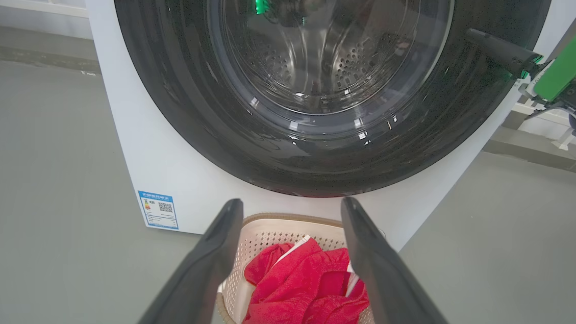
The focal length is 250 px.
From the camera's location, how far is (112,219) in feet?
1.69

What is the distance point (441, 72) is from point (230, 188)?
372 mm

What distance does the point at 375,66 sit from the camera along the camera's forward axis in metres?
0.35

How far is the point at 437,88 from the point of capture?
336 mm

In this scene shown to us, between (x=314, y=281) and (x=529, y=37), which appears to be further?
(x=314, y=281)

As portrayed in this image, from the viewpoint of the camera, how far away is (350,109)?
382 millimetres

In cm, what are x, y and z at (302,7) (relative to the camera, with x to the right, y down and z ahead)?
(1.8, -18.4, 30.7)

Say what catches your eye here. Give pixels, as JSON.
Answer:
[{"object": "washing machine", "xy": [134, 139]}]

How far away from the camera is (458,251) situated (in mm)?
697

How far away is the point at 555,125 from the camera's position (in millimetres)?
1207

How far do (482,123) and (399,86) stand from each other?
0.12 meters

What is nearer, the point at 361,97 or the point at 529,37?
the point at 529,37

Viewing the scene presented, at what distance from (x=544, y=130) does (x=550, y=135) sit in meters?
0.05

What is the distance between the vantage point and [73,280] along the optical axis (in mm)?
403

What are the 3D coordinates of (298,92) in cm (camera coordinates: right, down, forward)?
(1.6, -10.1, 37.2)

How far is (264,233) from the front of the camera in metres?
0.49

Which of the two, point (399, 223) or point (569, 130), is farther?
point (569, 130)

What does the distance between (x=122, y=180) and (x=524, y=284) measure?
3.737 feet
